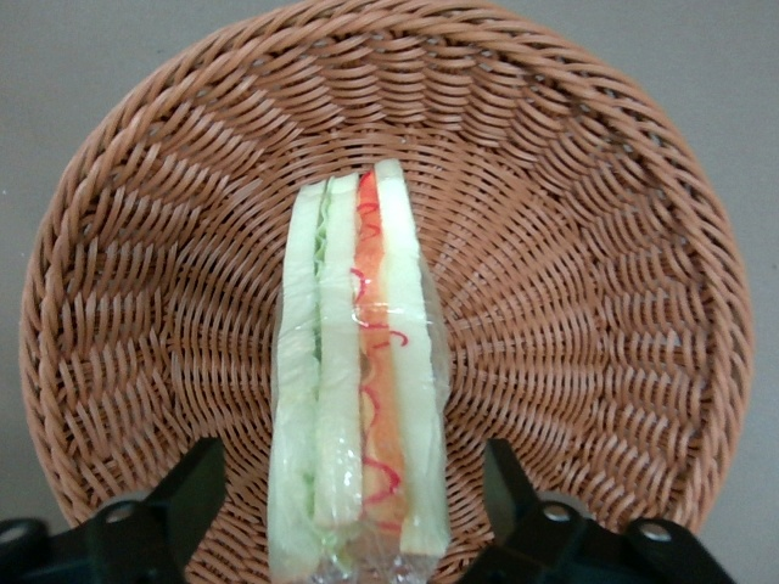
If this photo were rotated 90 degrees counterclockwise, would the basket at [584, 243] end up nearer the top or bottom?

top

Rotating the image by a full turn, which half holds the basket at [584, 243], left or right?

right

